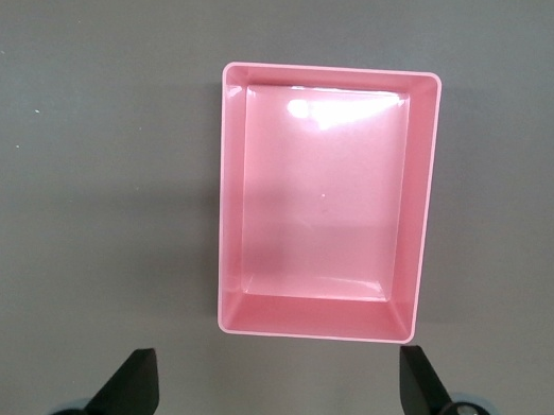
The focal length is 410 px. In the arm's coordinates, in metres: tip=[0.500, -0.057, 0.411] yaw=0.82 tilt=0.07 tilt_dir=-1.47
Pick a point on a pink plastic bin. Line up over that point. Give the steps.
Pink plastic bin: pixel (328, 147)
Spot straight below the gripper: (308, 197)
Offset right in the image: about 0.028 m
Offset up in the image: about 0.070 m
Image right, in the arm's axes = (cos(yaw), sin(yaw)) = (cos(0.82), sin(0.82)) = (0.682, 0.731)
Image up, in the arm's axes = (-sin(yaw), cos(yaw)) = (-0.731, 0.682)
Move = offset right * image right + offset up * image up = 0.028 * (0.682, 0.731) + 0.070 * (-0.731, 0.682) = (-0.032, 0.068) m
Target = tip + move = (0.500, -0.057) + (-0.032, 0.068) = (0.468, 0.011) m
Length of the move = sqrt((-0.032)^2 + 0.068^2) = 0.075 m
Lined up to begin with (within 0.02 m)? 0.075 >= 0.02, so no
